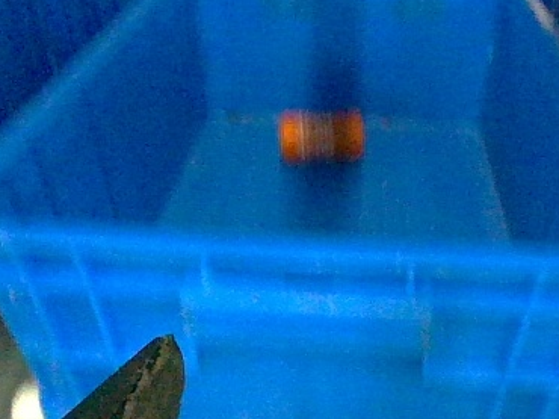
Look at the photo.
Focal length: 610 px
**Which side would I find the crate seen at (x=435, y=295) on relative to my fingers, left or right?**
Right

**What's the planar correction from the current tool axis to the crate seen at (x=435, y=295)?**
Right: 2.6 centimeters / down: 7.2 centimeters

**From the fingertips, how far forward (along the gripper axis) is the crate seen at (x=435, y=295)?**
12.9 centimeters

